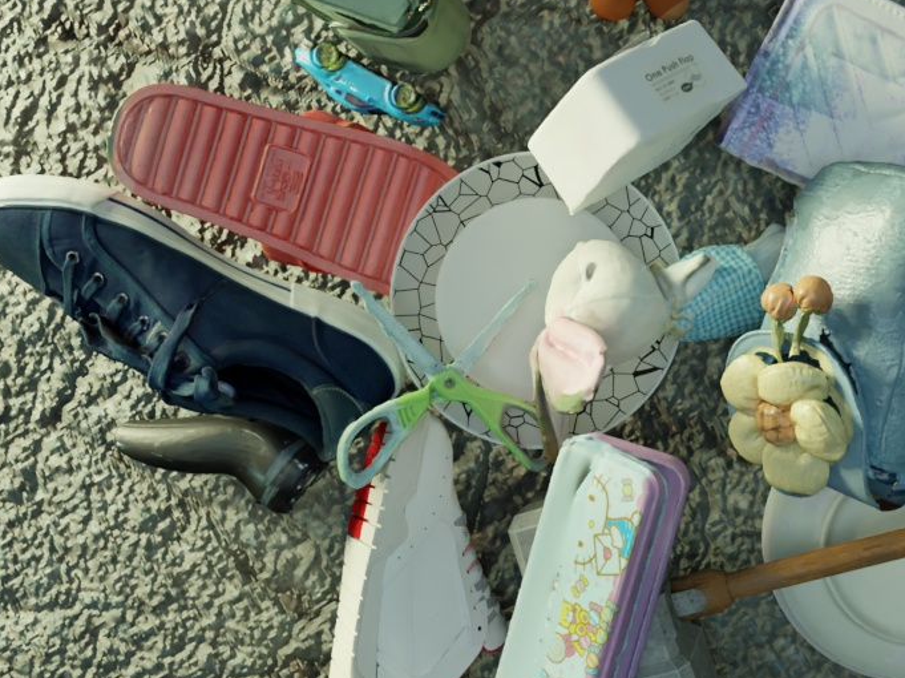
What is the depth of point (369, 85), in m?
0.78
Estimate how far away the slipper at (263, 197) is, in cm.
79.1
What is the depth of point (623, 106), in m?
0.69
